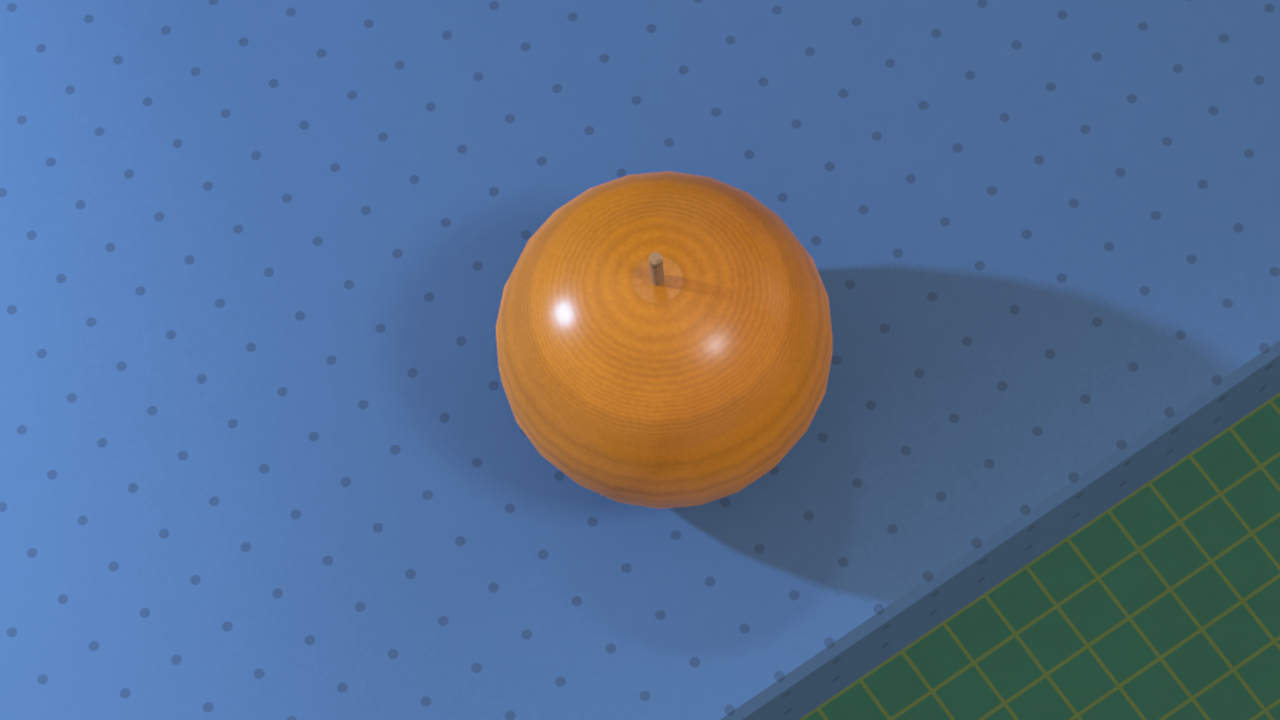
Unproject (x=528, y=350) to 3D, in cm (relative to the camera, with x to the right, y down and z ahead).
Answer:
(-2.1, -0.2, 72.4)

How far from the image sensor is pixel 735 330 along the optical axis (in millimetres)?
715

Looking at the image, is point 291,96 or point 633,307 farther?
point 291,96

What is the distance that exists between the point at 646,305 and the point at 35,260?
0.478 feet

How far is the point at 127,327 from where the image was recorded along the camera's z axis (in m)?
0.78

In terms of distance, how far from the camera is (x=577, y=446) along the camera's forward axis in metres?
0.72

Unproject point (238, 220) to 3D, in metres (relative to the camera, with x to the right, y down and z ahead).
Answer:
(-0.082, -0.029, 0.789)

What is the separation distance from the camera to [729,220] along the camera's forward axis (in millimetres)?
724

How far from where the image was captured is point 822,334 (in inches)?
28.78

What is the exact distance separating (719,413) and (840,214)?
0.08m

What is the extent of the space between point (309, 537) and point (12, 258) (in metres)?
0.09

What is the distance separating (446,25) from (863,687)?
656 mm

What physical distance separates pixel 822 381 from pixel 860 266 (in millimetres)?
52

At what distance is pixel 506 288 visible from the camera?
739mm

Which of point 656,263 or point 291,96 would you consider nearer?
point 656,263

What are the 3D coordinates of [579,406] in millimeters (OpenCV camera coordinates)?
(-11, 9, 718)

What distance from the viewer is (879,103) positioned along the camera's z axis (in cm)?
79.2

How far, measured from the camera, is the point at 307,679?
0.75 meters

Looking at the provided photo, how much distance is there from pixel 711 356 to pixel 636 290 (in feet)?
0.06

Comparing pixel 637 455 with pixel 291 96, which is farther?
pixel 291 96

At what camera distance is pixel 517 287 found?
731 mm
